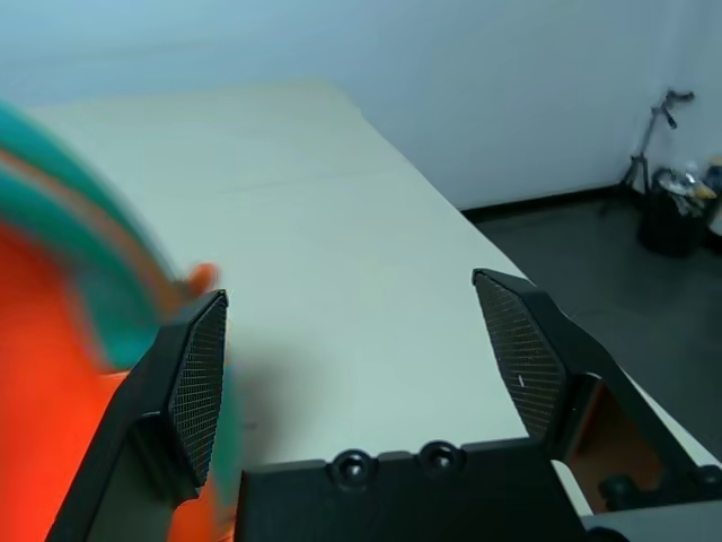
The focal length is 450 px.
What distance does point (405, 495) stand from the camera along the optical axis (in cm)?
6.2

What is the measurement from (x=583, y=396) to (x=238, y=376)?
0.298 metres

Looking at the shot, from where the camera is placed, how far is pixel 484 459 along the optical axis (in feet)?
0.216

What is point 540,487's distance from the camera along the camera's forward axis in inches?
2.43

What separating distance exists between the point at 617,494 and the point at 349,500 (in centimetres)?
4.3

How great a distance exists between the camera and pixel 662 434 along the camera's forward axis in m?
0.073

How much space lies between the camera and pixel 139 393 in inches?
3.41

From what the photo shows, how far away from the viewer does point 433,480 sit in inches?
2.50

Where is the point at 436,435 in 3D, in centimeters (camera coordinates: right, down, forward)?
(5.7, 11.6, 31.3)

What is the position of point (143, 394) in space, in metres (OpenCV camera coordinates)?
(-0.041, 0.024, 0.086)

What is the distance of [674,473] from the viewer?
67 millimetres

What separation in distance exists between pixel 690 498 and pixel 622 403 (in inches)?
0.69

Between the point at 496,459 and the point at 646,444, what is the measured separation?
0.089 feet

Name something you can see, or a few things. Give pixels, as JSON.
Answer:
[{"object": "backpack", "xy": [68, 328]}]

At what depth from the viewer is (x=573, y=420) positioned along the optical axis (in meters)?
0.092
